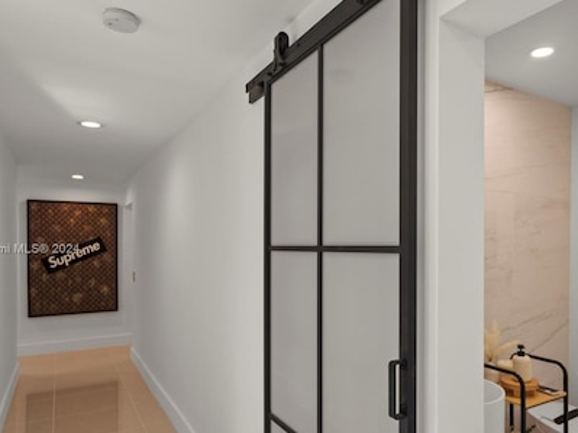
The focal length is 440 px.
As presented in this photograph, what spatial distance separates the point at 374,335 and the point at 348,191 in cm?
47

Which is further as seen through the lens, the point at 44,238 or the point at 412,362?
the point at 44,238

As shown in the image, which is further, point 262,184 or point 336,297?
point 262,184

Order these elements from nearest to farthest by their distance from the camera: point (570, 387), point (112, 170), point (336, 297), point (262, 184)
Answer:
point (336, 297), point (262, 184), point (570, 387), point (112, 170)

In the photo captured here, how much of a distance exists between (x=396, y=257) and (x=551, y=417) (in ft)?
5.87

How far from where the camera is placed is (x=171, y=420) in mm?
3796

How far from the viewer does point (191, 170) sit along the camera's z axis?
3.41 metres

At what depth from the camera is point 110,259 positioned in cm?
702

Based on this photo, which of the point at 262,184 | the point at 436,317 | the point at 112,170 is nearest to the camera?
the point at 436,317

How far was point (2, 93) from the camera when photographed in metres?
3.06

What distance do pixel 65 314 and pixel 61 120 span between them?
3.94 m

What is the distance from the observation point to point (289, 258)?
1830 mm

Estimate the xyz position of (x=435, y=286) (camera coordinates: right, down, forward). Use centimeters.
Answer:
(39, 18, 113)

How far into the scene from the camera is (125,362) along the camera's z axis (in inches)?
233

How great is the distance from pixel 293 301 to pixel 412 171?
84cm

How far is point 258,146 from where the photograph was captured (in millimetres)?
2226

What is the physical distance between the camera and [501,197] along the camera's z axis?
2.39 m

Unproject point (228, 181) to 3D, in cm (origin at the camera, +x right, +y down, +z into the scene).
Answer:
(-33, -19, 265)

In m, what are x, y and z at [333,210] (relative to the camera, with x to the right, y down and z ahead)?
(0.16, -0.02, 1.53)

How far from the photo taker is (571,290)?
8.76 feet

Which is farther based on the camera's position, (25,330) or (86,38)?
(25,330)

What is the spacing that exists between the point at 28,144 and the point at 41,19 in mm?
2772

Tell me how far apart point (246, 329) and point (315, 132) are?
3.78ft
